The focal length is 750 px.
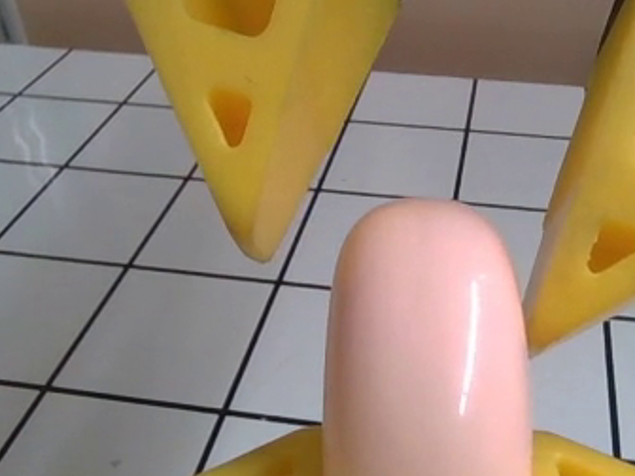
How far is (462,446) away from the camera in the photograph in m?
0.064

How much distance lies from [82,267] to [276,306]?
0.443ft

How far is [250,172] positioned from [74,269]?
443 millimetres

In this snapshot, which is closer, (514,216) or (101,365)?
(101,365)

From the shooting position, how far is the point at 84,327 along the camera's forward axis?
1.505 feet

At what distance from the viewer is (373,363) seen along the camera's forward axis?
2.67 inches

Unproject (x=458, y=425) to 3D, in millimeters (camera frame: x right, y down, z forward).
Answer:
(12, 16, 64)

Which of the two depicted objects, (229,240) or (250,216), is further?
(229,240)

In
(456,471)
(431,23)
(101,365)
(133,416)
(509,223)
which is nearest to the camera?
(456,471)

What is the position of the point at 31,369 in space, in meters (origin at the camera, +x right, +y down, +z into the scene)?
(-0.156, 0.072, 0.437)

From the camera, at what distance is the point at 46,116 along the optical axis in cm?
66.2

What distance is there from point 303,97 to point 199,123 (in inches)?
0.50

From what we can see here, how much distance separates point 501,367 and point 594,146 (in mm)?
26

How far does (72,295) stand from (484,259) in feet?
1.451

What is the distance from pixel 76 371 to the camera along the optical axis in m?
0.433

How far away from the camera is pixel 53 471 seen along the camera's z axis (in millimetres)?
384

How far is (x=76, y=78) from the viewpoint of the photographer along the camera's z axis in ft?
2.352

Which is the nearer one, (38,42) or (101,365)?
(101,365)

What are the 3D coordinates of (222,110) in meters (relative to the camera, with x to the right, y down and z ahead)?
(-0.011, -0.014, 0.086)

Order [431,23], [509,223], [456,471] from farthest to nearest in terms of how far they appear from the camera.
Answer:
[431,23]
[509,223]
[456,471]

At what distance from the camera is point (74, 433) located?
40.1cm

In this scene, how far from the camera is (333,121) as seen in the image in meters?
0.107

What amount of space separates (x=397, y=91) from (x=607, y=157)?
0.596 metres
